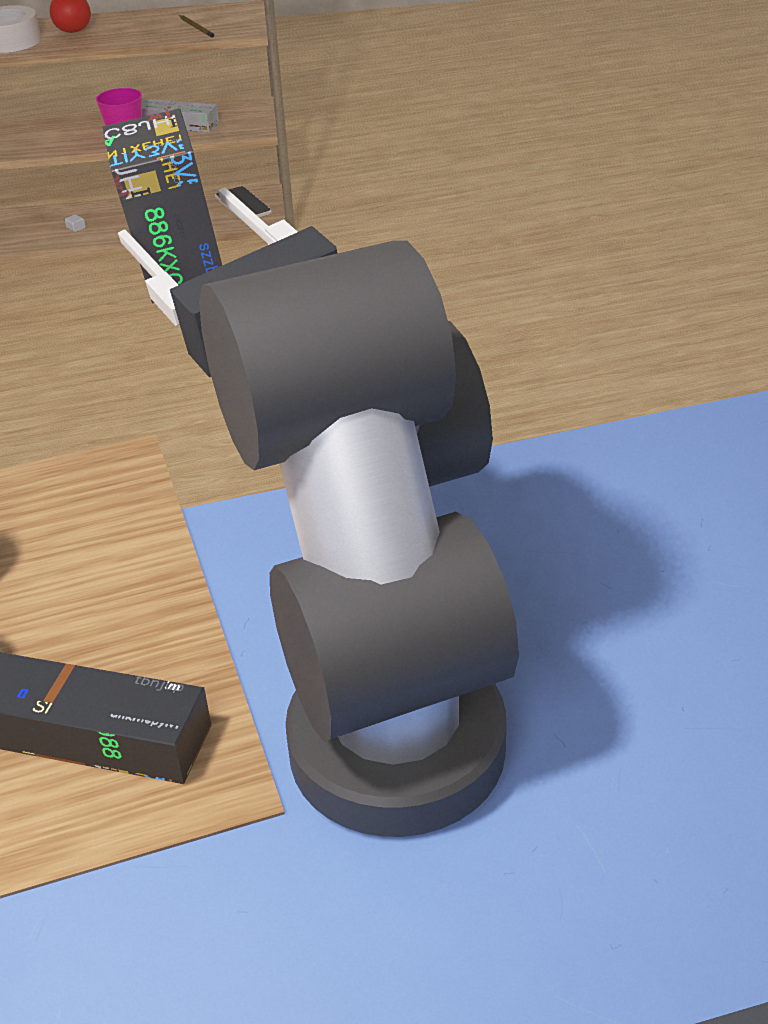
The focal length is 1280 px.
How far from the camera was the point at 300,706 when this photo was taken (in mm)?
771

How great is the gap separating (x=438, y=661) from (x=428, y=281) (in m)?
0.199

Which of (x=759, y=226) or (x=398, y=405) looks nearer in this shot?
(x=398, y=405)

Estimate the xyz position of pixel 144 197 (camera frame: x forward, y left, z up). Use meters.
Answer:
(0.961, 0.180, 0.236)

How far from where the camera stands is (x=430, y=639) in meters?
0.672

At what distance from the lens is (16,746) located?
0.789 meters

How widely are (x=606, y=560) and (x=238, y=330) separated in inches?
15.13

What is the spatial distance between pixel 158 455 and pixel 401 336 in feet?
1.390

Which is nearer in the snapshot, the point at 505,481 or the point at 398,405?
the point at 398,405

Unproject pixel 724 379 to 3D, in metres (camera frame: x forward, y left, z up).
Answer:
(2.161, -0.575, 0.224)

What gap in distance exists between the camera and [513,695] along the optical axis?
818 mm

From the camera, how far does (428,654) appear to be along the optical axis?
0.672 m

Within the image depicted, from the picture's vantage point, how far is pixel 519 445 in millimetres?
1022

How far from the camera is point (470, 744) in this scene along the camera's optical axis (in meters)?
0.743

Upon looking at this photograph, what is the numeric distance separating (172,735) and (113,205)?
2.176 metres

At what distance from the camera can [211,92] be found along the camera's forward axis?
10.624ft

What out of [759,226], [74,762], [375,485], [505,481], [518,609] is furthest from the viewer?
[759,226]

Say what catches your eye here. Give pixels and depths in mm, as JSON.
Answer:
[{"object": "box", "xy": [163, 194], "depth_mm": 963}]
